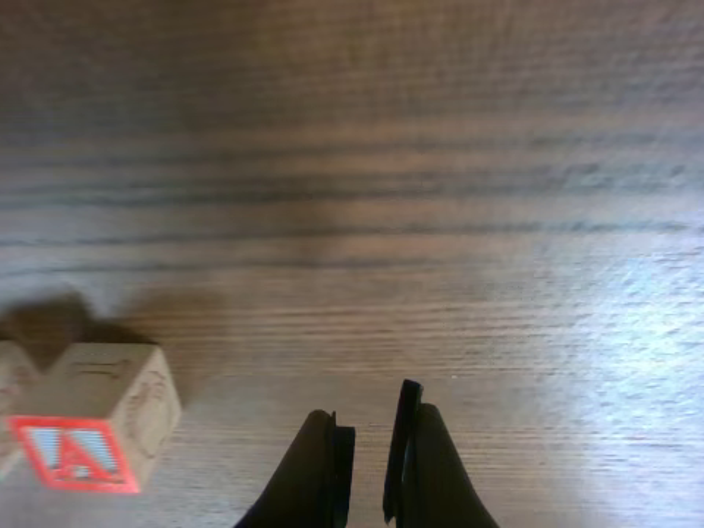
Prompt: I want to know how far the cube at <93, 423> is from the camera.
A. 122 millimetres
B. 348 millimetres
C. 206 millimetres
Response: A

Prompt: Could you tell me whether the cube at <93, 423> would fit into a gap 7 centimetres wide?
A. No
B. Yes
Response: B

